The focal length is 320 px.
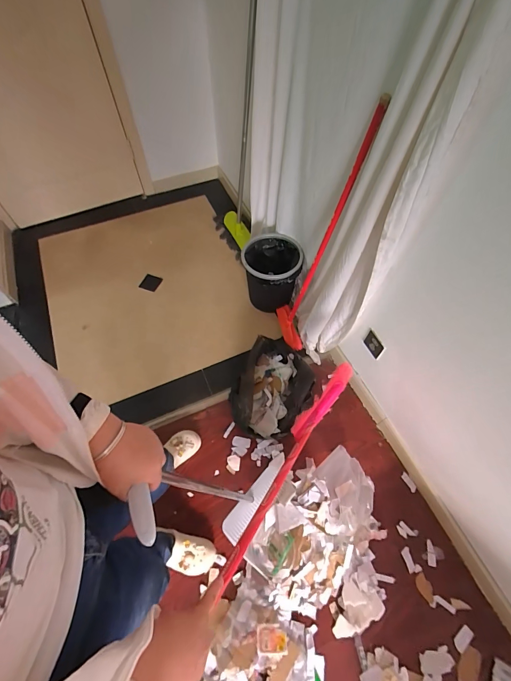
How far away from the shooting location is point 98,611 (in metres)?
0.417

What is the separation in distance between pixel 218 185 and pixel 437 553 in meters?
2.252

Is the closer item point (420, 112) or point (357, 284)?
point (420, 112)

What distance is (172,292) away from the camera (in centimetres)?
169.5

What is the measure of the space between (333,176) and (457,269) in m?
0.483

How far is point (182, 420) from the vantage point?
135.5 centimetres

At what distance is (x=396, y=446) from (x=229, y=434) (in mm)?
655

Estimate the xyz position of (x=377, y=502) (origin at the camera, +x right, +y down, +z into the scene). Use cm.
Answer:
(44.3, 58.8, 114.8)

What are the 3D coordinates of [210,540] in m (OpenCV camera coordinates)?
(-0.156, 0.694, 1.099)

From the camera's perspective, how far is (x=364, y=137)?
2.448 feet

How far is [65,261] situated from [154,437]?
1736mm

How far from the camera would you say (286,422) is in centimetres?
120.8

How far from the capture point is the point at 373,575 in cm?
102.9

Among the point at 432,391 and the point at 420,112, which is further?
the point at 432,391

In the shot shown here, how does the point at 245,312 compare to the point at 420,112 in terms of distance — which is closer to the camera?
the point at 420,112

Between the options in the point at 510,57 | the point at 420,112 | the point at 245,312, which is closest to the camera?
the point at 510,57

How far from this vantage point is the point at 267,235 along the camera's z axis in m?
1.439

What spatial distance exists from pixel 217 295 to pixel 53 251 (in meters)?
1.002

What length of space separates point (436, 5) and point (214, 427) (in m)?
1.289

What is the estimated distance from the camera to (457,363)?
1004mm

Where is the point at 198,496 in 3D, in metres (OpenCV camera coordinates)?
(-0.208, 0.568, 1.149)

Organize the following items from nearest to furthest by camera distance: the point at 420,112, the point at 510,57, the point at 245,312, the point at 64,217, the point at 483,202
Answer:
the point at 510,57
the point at 420,112
the point at 483,202
the point at 245,312
the point at 64,217

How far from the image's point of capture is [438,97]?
1.774ft
